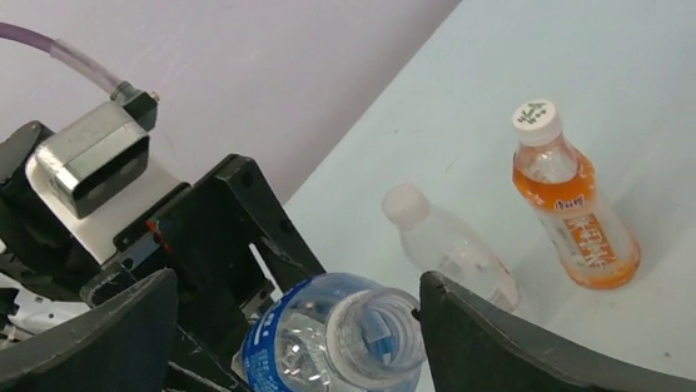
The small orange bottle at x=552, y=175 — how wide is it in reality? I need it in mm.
45 millimeters
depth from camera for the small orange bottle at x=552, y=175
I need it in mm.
347 millimeters
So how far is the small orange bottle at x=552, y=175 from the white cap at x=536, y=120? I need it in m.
0.045 meters
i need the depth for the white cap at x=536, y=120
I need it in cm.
32.9 centimeters
